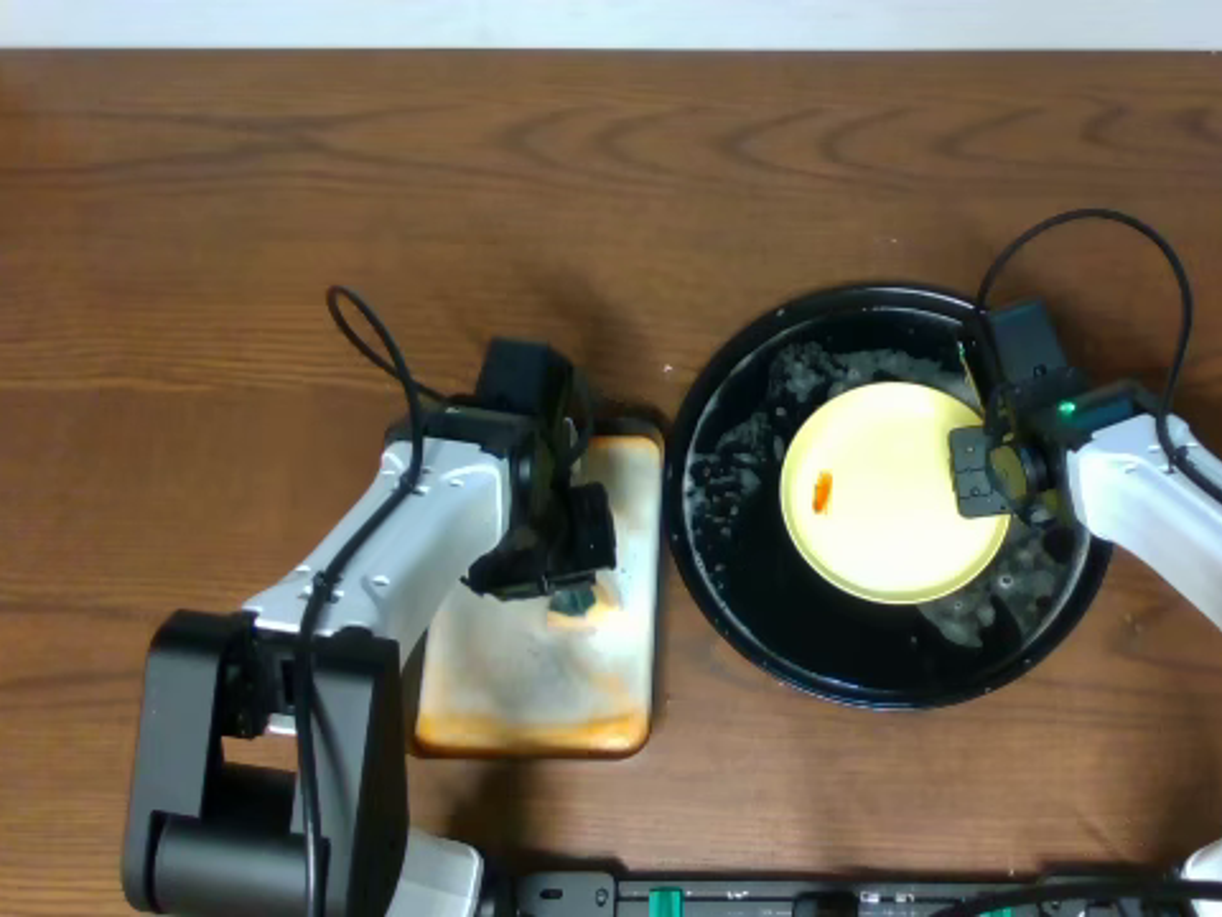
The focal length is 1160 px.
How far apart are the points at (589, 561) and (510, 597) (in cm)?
6.7
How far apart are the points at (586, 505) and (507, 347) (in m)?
0.14
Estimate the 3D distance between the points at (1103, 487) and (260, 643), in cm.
41.3
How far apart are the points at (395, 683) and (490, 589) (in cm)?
34.3
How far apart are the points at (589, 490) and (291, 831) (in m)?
0.40
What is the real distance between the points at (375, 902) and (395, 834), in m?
0.03
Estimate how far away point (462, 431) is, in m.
0.64
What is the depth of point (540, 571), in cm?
79.1
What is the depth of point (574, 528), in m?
0.80
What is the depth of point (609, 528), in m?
0.80
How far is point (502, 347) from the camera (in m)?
0.72
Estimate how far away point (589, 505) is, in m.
0.81
